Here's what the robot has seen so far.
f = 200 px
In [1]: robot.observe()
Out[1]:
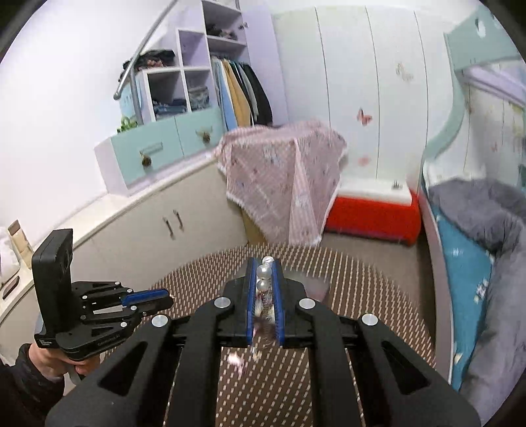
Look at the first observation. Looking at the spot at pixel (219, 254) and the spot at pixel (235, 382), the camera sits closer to the spot at pixel (235, 382).
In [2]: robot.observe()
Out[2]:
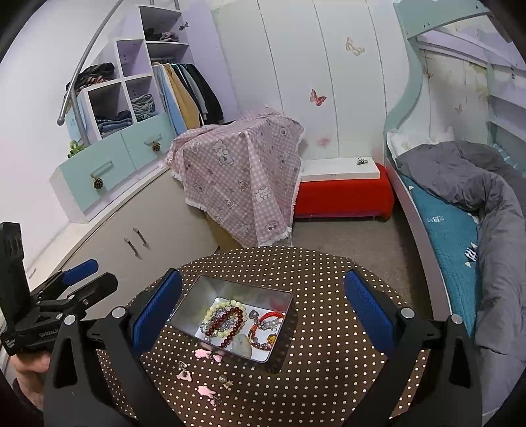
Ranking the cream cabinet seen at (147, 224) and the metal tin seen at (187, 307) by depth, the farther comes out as the cream cabinet.
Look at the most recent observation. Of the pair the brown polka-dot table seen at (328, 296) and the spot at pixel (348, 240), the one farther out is the spot at pixel (348, 240).
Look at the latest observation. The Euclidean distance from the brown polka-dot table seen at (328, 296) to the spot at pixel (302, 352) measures 0.1 m.
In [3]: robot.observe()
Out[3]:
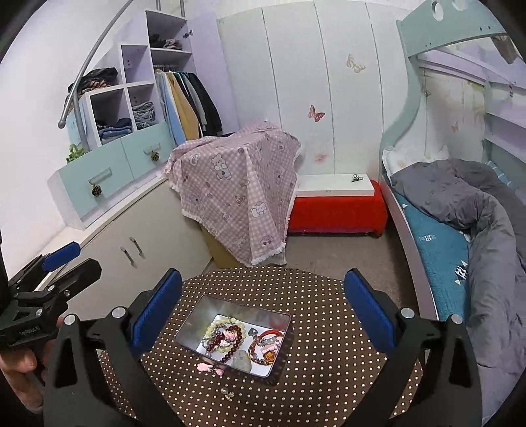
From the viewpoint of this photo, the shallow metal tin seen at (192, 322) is 0.3 m away.
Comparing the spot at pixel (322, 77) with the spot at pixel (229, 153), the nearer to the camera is the spot at pixel (229, 153).
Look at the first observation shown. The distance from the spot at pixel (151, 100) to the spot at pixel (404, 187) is 1.7 m.
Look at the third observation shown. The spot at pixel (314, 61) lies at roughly 1.1 m from the camera.
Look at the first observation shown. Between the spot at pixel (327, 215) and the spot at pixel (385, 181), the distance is 0.6 m.
